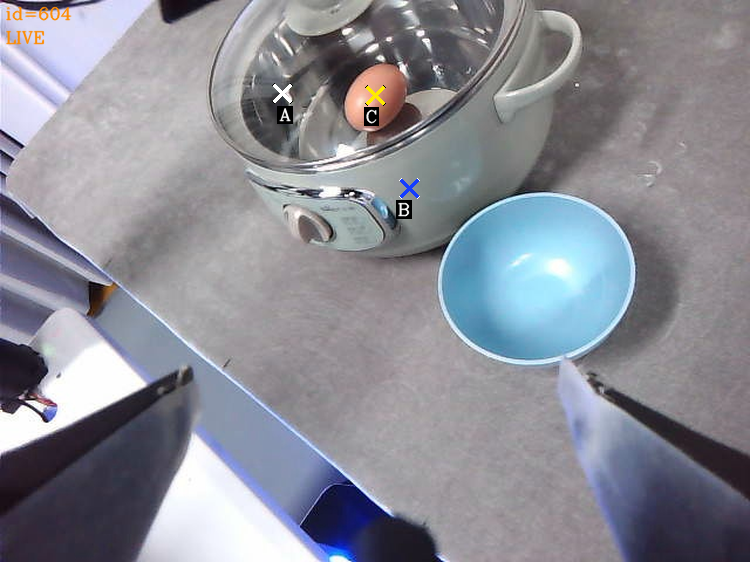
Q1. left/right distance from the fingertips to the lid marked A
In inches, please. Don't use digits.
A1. Left: three inches

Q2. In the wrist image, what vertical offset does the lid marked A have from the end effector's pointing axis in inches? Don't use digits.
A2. Up: two inches

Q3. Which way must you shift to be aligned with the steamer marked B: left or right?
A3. Right

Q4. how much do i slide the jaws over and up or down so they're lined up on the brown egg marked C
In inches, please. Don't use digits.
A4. Left: zero inches, then up: two inches

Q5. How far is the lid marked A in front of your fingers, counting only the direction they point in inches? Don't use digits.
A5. Fifteen inches

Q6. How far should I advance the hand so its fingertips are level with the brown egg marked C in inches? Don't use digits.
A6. Thirteen inches

